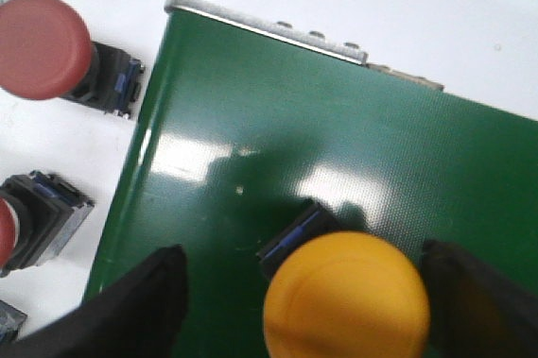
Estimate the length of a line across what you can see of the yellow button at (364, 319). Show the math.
Real span ≈ 3.9 cm
Edge pixels: (263, 319), (429, 319)
Span in pixels = 429 - 263 = 166 px
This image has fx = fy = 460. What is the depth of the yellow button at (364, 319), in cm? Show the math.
Distance from the camera = focal length × real span / span in pixels = 460 × 3.9 / 166 = 10.8 cm
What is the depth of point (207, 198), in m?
0.18
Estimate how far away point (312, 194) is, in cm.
18.0
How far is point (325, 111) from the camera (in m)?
0.18
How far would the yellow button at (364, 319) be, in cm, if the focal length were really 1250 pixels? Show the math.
Distance from the camera = focal length × real span / span in pixels = 1250 × 3.9 / 166 = 29.4 cm
